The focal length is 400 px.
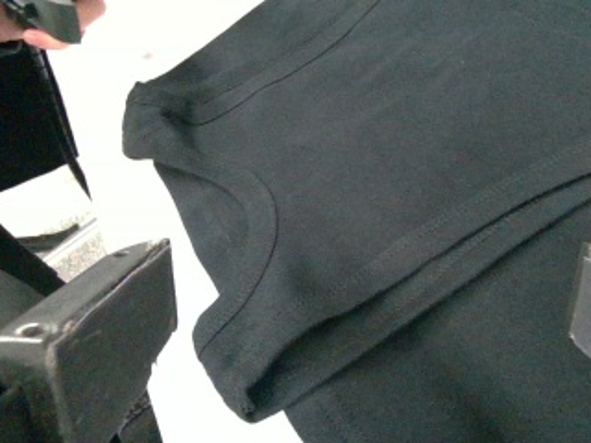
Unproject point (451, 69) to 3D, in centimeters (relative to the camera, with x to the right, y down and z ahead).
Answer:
(8.4, -8.2, 21.0)

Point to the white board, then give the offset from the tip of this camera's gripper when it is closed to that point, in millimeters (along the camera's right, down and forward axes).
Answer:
(161, 56), offset (-129, -144, 233)

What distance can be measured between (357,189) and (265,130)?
80 mm

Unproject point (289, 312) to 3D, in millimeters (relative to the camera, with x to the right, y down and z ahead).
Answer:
(-2, 39, 170)

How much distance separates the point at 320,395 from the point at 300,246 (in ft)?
0.221

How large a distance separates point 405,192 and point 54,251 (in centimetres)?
133.0

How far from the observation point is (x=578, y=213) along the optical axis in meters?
0.144

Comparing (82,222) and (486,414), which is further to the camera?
(82,222)

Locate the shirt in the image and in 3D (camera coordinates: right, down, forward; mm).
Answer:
[457,185], at (71, -16, 171)

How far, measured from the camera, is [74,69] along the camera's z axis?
393 mm

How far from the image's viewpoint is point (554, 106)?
17.4 centimetres

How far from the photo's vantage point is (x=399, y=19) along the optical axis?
250mm

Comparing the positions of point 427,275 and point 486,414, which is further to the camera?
point 427,275

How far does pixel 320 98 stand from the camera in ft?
0.783

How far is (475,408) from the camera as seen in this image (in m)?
0.128

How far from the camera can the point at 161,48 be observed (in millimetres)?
350

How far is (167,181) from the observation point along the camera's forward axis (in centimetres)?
25.5

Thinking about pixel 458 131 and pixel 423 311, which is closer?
pixel 423 311

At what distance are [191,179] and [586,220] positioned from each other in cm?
20.3
